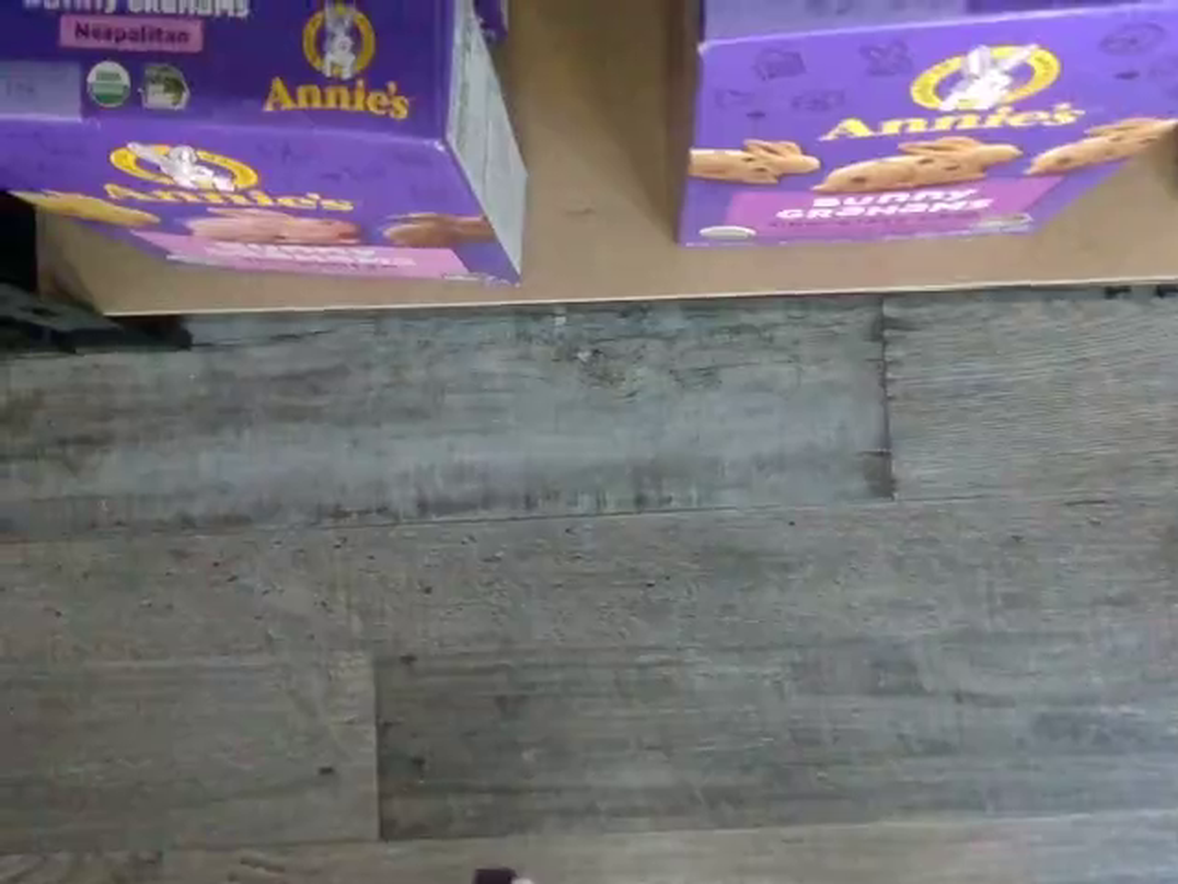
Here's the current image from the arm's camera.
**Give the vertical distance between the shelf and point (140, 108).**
It's 20.2 centimeters up.

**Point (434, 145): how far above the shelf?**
It's 19.8 centimeters up.

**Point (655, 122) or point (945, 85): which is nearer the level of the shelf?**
Point (655, 122) is lower.

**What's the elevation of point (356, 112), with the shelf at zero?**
It's 20.2 centimeters up.

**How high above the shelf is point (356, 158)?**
Its height is 18.4 centimeters.

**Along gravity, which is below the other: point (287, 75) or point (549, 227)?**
It's point (549, 227).

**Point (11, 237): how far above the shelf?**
Its height is 1.8 centimeters.

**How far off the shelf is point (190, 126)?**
Its height is 20.0 centimeters.

